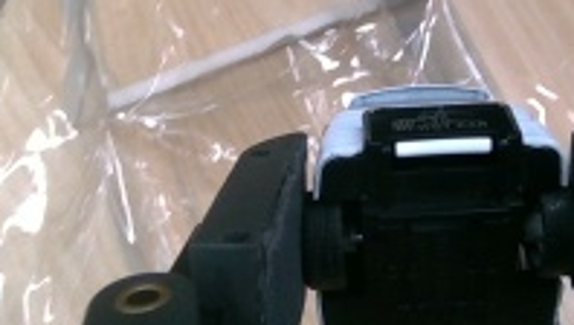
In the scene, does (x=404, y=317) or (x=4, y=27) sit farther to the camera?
(x=4, y=27)

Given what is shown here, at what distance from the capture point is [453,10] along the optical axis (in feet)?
1.065

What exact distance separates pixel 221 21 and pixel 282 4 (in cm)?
3.2

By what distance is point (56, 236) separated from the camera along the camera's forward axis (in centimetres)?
28.9

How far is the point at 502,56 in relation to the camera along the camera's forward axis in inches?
12.50

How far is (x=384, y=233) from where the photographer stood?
0.304 feet

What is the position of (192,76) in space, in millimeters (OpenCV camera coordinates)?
(-43, -41, 309)

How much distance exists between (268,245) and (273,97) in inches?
9.38

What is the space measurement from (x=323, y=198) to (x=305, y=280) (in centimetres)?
1.2

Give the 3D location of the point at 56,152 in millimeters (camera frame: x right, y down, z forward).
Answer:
(-101, -5, 300)

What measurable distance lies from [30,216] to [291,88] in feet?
0.418

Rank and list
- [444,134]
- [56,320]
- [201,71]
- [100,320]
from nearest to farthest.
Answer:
[100,320], [444,134], [56,320], [201,71]

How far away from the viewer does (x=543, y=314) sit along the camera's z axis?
3.71 inches

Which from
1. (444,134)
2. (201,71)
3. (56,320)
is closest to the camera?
(444,134)

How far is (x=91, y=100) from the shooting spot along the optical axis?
1.005 ft

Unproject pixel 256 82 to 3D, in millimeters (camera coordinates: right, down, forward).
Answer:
(-14, -39, 311)

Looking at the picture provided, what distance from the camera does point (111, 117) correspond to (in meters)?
0.304

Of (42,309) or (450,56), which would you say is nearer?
(42,309)

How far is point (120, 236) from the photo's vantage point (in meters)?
0.289

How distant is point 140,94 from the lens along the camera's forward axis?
30.5 centimetres

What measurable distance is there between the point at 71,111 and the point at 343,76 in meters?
0.127

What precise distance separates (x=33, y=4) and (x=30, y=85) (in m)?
0.044
